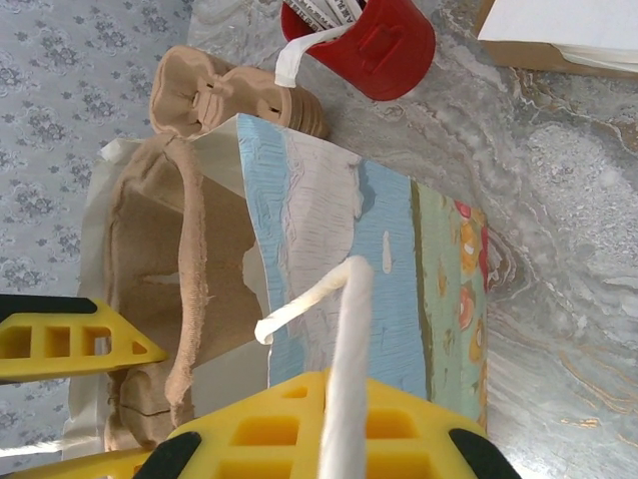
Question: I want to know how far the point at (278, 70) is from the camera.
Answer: 24.7 centimetres

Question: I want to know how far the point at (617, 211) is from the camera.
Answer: 27.5 centimetres

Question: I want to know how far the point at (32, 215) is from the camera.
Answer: 59.7 centimetres

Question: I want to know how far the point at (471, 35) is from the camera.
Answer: 35.3 centimetres

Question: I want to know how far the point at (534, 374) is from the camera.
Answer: 29.9 centimetres

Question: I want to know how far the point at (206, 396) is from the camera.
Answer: 13.5 centimetres

